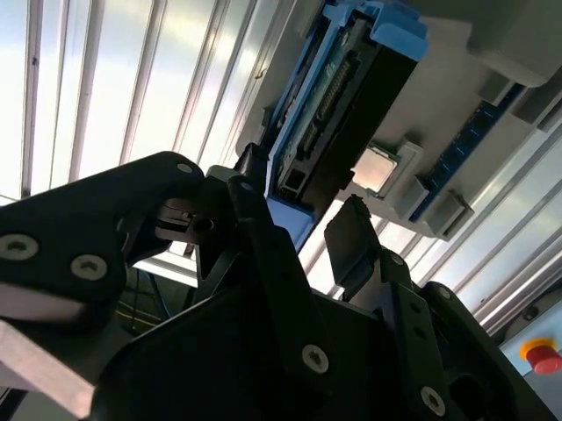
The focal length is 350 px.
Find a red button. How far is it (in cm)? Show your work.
Location: (543, 357)
Endpoints: (532, 367), (556, 352)
Apparent size = √((556 − 532)² + (367 − 352)²) = 28 px
True size ≈ 2.7 cm
Distance from the camera = focal length × true size ÷ apparent size = 350 × 2.7 ÷ 28 = 33.8 cm
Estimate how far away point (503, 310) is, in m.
0.390
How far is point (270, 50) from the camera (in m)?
0.254
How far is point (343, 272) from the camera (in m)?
0.128
